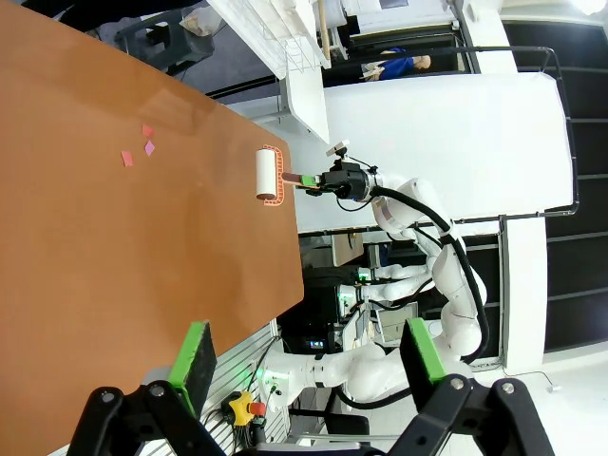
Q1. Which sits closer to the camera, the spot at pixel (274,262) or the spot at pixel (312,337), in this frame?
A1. The spot at pixel (274,262)

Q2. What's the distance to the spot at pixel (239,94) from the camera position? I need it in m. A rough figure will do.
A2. 2.2 metres

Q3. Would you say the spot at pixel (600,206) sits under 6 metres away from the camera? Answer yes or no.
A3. Yes

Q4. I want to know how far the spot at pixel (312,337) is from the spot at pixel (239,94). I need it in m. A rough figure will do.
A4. 1.7 metres

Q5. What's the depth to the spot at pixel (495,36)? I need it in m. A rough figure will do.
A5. 2.6 metres

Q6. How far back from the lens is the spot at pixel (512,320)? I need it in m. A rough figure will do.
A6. 2.9 metres

